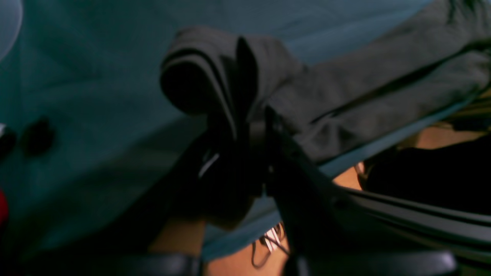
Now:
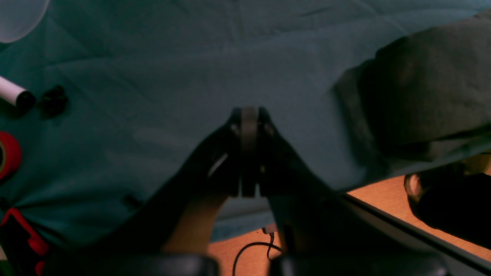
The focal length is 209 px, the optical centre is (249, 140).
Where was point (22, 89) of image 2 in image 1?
[2, 125]
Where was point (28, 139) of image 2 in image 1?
[11, 182]
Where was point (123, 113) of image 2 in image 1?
[123, 136]
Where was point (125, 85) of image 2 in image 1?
[122, 107]
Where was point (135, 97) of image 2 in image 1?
[135, 118]
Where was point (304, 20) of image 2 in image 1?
[285, 32]
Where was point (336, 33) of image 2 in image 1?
[313, 41]
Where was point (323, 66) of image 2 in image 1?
[307, 71]
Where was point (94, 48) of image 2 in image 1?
[81, 71]
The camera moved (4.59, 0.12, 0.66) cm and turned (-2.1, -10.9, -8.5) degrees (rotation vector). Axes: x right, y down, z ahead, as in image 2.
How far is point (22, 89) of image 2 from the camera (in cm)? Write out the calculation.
Same point in image 1: (2, 125)
Lens distortion: too large to triangulate
Depth ≈ 17.8 cm
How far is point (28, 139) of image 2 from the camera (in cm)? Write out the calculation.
Same point in image 1: (11, 182)
Lens distortion: too large to triangulate
Depth ≈ 18.8 cm
